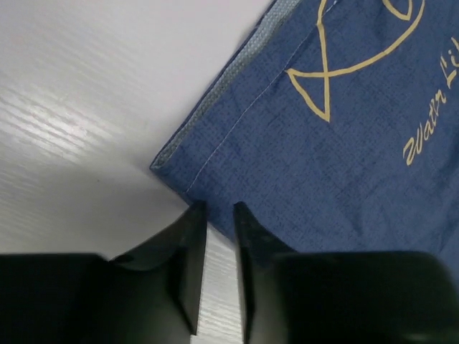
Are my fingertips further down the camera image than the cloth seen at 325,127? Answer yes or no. Yes.
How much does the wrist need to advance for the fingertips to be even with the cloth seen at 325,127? Roughly 7.9cm ahead of the tips.
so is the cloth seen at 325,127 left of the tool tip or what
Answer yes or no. no
